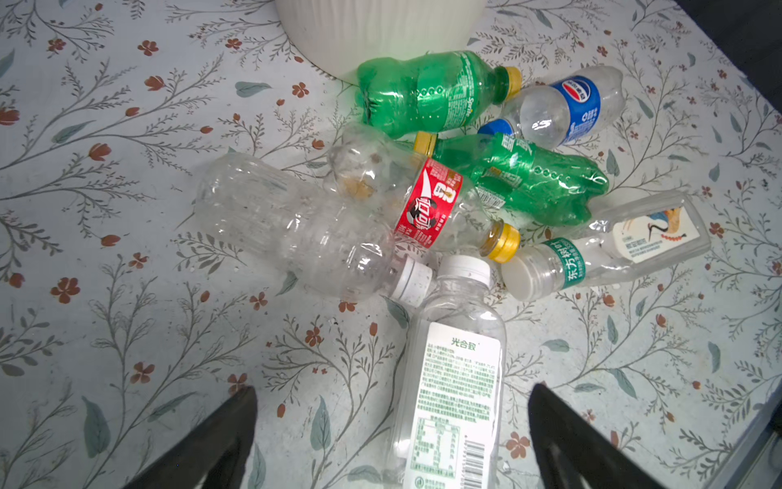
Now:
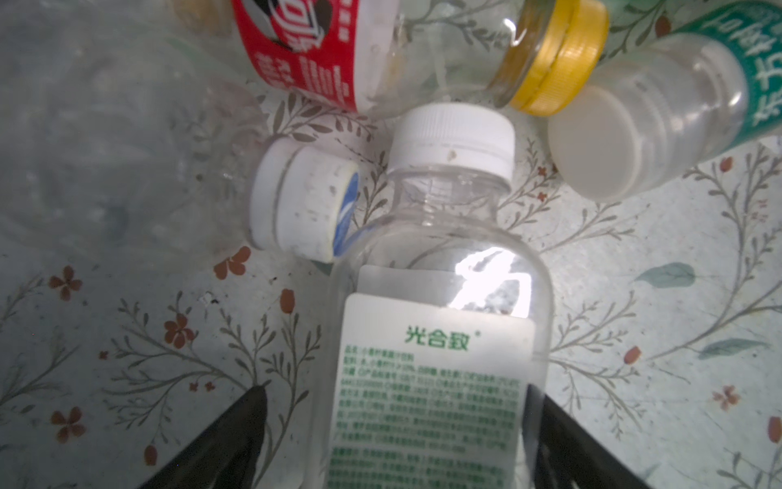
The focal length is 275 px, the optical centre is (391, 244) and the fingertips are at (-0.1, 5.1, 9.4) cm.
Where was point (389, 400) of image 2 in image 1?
[443, 370]
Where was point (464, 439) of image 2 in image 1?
[473, 391]
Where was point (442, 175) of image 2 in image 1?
[464, 281]
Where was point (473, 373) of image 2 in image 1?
[477, 361]
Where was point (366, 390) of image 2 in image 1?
[435, 364]
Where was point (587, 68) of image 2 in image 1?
[514, 250]
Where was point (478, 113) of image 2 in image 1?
[478, 260]
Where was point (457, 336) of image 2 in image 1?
[471, 344]
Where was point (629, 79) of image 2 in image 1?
[527, 257]
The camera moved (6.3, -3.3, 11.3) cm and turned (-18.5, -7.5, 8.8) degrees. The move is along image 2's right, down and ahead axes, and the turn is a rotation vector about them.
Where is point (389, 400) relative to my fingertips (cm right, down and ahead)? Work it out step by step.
In image 1: (443, 370)
Lens distortion: small
Without the rotation = (443, 370) rotated by (18.5, 7.5, -8.8) degrees = (487, 265)
Parallax in y = 265 - 400 = -135 px
Pixels from centre = 265 - 244 = 21 px
Depth = (focal length * move down - pixels from centre * move ahead) / parallax = (275 * (-3.3) - 21 * 11.3) / (-135) = (-907.5 - 237.3) / (-135) = -1144.8 / (-135) = 8.5 cm
Right of the camera ≈ -0.1 cm
Down from the camera ≈ 4.5 cm
From the fingertips = (right, down, depth) - fingertips = (-0.1, 4.5, 8.5) - (-0.1, 5.1, 9.4) = (0.0, -0.6, -0.9) cm
Between the fingers? yes
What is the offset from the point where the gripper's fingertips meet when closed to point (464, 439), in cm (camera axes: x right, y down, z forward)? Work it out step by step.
In image 1: (473, 391)
Lens distortion: small
Without the rotation = (473, 391) rotated by (18.5, 7.5, -8.8) degrees = (518, 280)
Parallax in y = 280 - 439 = -159 px
Pixels from centre = 280 - 244 = 36 px
Depth = (focal length * move down - pixels from centre * move ahead) / parallax = (275 * (-3.3) - 36 * 11.3) / (-159) = (-907.5 - 406.8) / (-159) = -1314.3 / (-159) = 8.3 cm
Right of the camera ≈ 2.2 cm
Down from the camera ≈ 5.5 cm
From the fingertips = (right, down, depth) - fingertips = (2.2, 5.5, 8.3) - (-0.1, 5.1, 9.4) = (2.3, 0.4, -1.1) cm
Between the fingers? maybe
